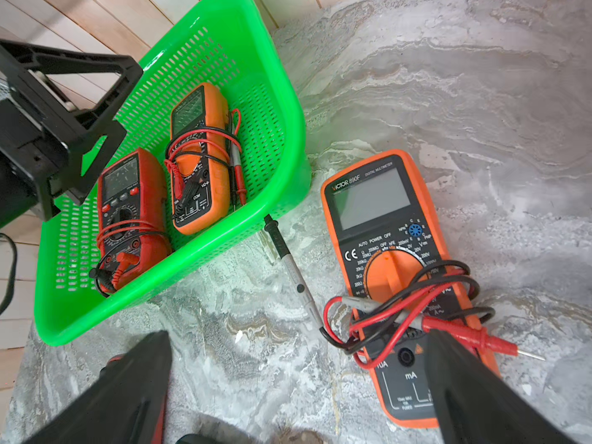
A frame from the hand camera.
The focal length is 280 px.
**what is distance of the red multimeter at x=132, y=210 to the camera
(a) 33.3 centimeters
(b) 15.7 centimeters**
(a)

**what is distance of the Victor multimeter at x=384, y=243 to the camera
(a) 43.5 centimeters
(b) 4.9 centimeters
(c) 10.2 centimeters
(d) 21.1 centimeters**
(d)

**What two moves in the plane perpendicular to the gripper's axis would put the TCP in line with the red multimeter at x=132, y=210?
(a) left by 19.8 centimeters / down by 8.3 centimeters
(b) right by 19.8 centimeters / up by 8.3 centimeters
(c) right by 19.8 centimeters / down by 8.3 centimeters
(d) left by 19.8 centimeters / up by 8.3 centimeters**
(a)

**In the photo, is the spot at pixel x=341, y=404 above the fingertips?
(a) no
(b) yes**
(a)

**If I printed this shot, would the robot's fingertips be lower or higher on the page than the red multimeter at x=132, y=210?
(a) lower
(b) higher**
(a)

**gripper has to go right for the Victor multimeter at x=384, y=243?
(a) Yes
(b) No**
(a)

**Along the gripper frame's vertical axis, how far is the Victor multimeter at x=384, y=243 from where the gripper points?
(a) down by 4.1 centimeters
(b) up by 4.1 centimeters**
(a)

